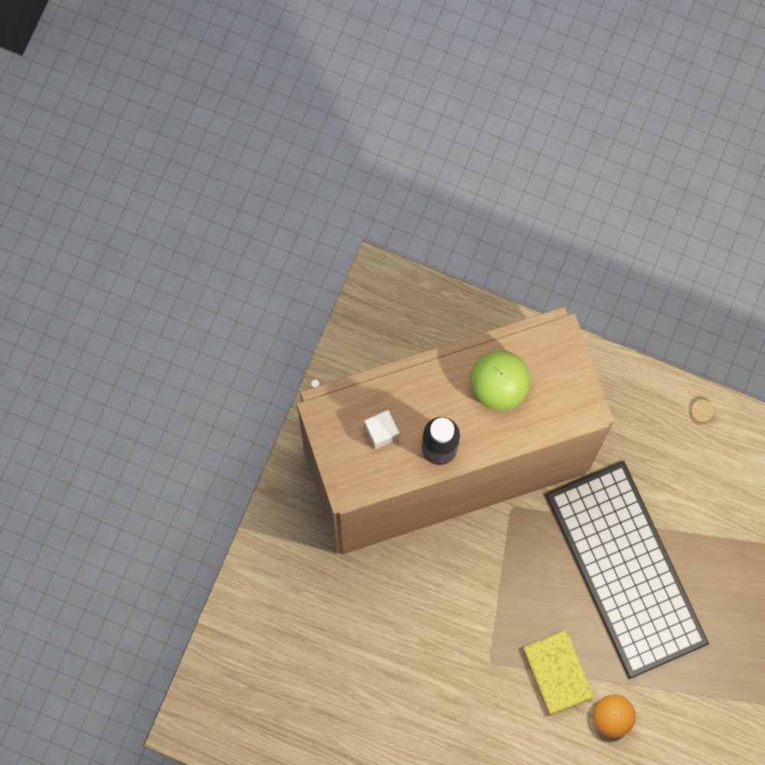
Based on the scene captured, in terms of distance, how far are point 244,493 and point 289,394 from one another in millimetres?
201

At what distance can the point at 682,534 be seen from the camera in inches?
141.30

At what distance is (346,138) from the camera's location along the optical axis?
177.23 inches

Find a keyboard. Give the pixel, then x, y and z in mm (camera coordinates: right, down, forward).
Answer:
(626,570), at (364, 280, 3560)

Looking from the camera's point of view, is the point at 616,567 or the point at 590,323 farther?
the point at 590,323

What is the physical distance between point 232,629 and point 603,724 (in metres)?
0.566

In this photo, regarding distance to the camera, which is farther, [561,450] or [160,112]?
[160,112]

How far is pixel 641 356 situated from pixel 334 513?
666 millimetres

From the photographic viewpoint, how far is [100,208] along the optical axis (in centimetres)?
447.0

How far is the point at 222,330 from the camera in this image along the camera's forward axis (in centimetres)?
442.0

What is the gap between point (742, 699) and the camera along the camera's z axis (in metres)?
3.537

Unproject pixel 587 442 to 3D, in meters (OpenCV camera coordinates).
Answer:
(0.284, 0.083, 3.321)

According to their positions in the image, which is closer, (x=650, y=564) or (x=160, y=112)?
(x=650, y=564)

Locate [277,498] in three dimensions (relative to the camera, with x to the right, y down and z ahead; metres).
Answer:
(-0.158, 0.175, 3.600)

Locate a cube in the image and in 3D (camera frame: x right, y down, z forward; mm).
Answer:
[382, 429], at (-1, 63, 3207)

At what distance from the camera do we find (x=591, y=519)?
357.9cm

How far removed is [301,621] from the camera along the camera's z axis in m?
3.560

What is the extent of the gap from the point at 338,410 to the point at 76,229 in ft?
4.443

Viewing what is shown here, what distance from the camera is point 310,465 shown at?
351.3 centimetres
